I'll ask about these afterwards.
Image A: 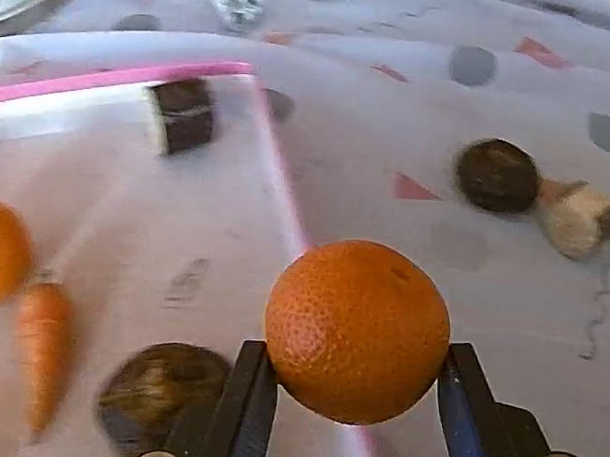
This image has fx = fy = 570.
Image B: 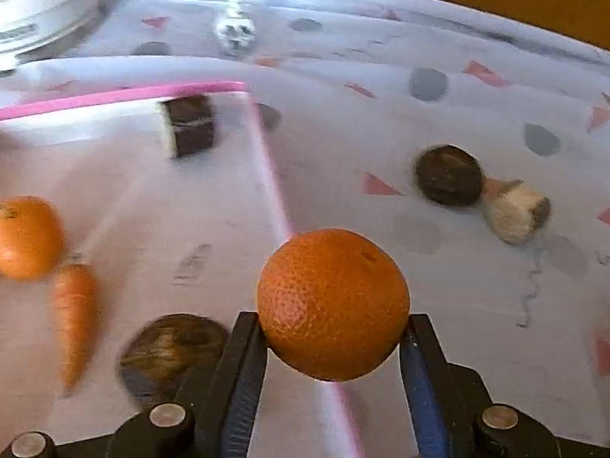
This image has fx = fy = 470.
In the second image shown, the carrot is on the left.
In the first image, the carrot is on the left.
